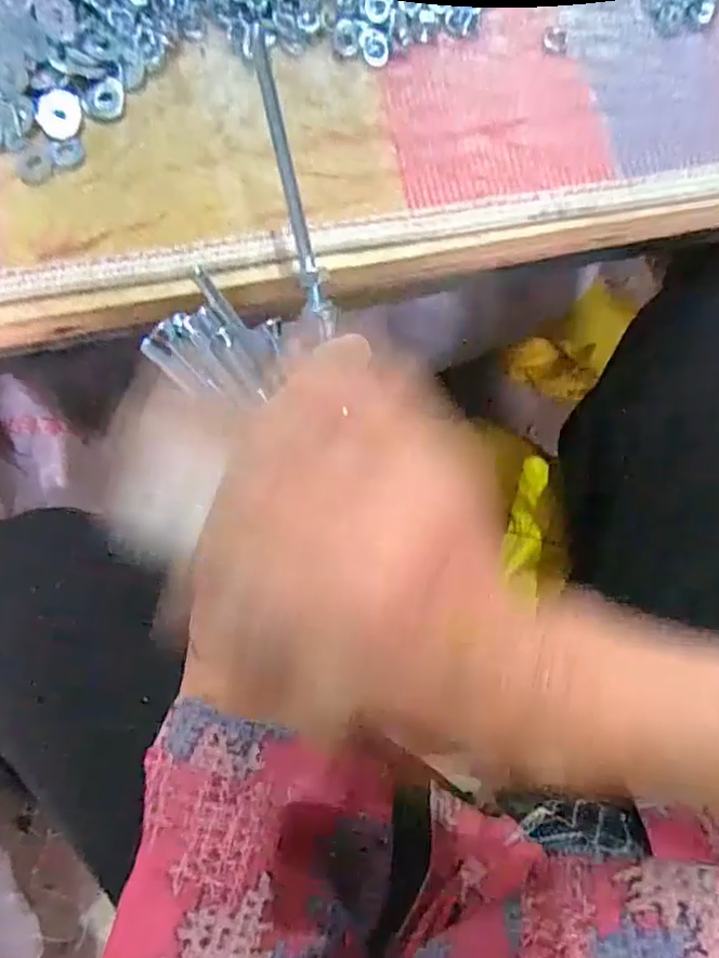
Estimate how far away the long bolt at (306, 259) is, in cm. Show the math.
Opposite edges: (260, 29), (320, 341)
Actual size ≈ 12.5 cm
Size in the image = √((320 - 260)² + (341 - 29)²) = 318 px
Focal length ≈ 660 px
Depth = focal length · actual size / size in the image = 660 · 12.5 / 318 = 25.9 cm
